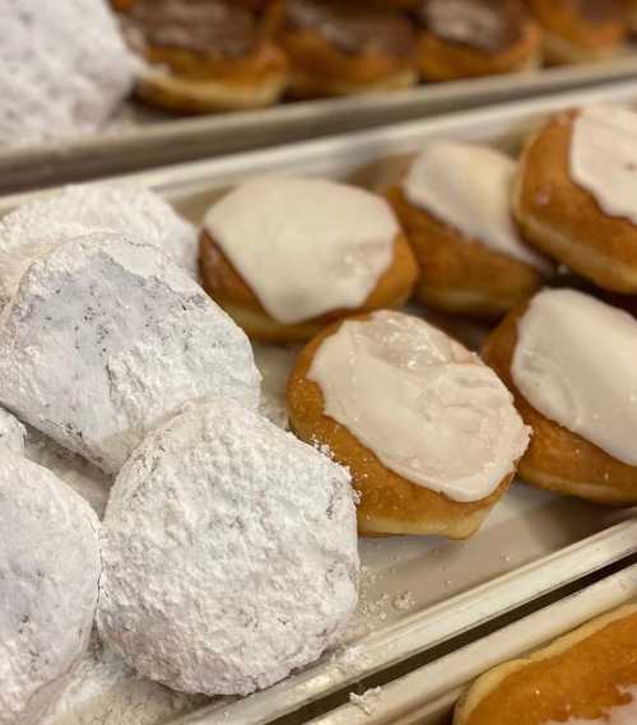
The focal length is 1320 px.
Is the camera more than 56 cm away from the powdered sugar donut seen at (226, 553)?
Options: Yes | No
No
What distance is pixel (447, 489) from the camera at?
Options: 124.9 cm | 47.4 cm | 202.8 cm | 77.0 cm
47.4 cm
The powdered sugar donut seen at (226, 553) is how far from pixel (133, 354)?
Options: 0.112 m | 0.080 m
0.080 m
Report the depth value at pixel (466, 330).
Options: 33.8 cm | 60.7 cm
60.7 cm
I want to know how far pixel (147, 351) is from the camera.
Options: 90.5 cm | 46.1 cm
46.1 cm
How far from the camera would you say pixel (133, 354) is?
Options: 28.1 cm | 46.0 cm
46.0 cm
